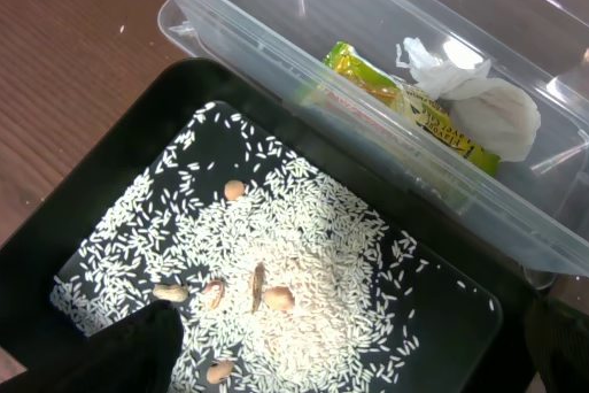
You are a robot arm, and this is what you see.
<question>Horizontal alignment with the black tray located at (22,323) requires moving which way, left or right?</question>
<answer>Left.</answer>
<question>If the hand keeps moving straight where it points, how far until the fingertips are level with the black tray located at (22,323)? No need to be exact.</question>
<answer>0.08m.</answer>
